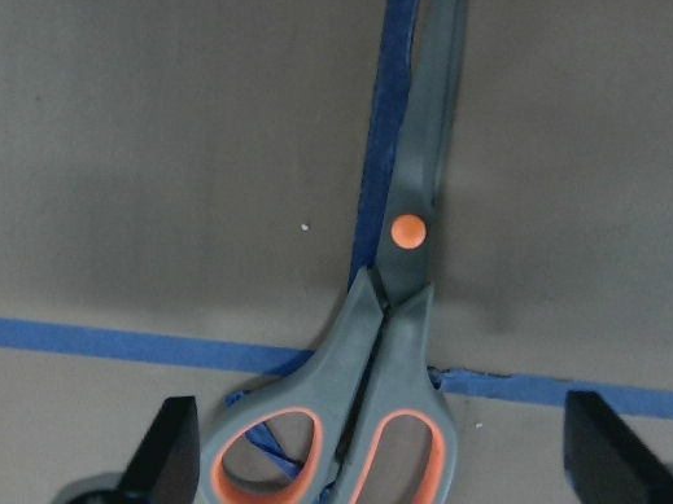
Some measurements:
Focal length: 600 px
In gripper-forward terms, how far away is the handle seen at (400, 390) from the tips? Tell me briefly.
Something like 2.9 cm.
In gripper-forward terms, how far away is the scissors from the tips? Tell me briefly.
Something like 3.1 cm.
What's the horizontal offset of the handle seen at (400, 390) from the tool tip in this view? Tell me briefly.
Estimate: 1.0 cm to the right.
